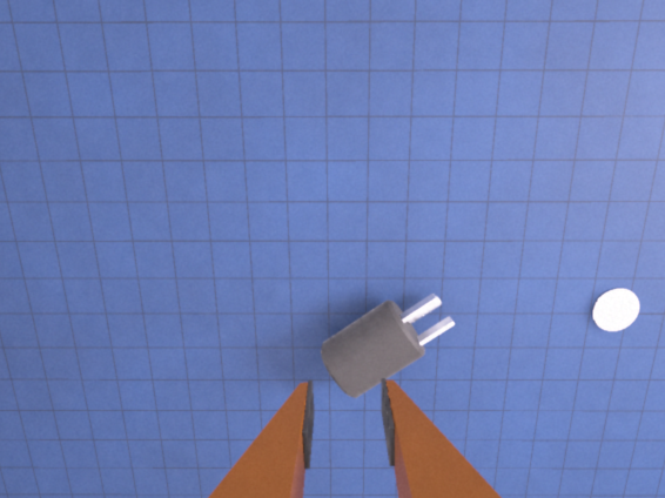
L/R offset from the fingertips to the coin = 12.2 cm right.
gripper advance to level with the plug = 5.8 cm.
forward reach from the gripper tips to the coin = 8.0 cm.
finger alignment to the surface at column 85, row 403 = 12.7 cm left, 5.6 cm down.
camera range to the surface at column 85, row 403 = 22.9 cm.
the plug offset left or right of the gripper = 1.4 cm right.
tool tip to the surface at column 111, row 293 = 13.5 cm.
